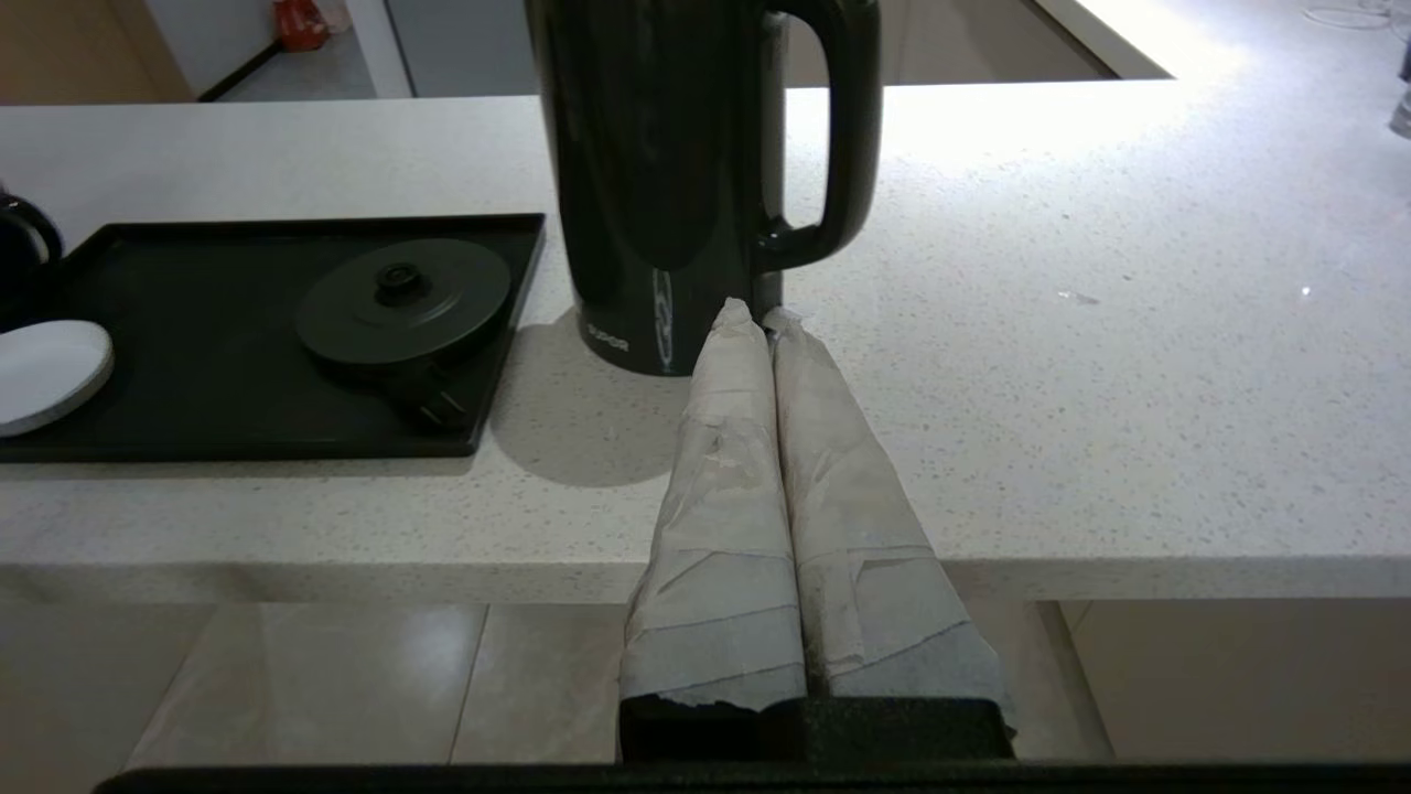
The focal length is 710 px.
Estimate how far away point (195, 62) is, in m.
2.910
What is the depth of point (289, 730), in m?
1.141
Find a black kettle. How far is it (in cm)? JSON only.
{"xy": [658, 67], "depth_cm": 30.9}
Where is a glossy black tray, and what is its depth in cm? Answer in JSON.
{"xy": [217, 393], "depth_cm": 43.1}
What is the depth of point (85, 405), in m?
0.427
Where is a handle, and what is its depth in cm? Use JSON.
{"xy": [850, 194], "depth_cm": 33.1}
